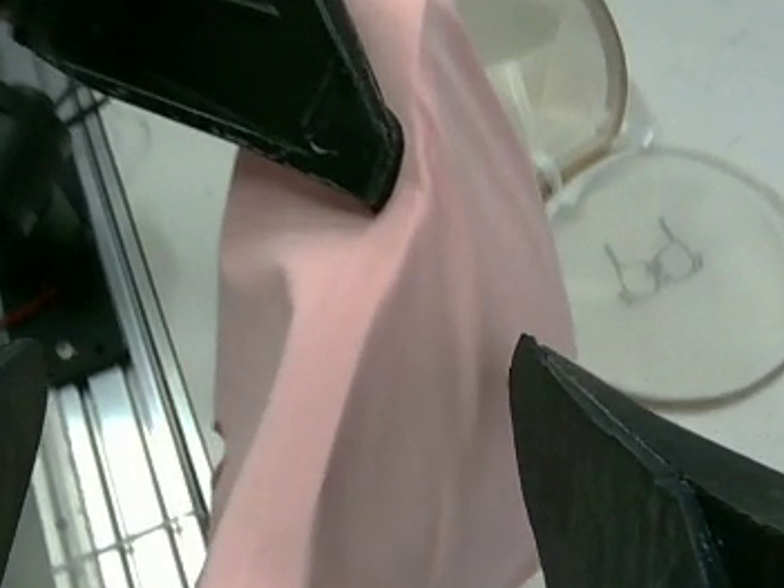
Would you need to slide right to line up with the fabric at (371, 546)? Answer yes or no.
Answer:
Yes
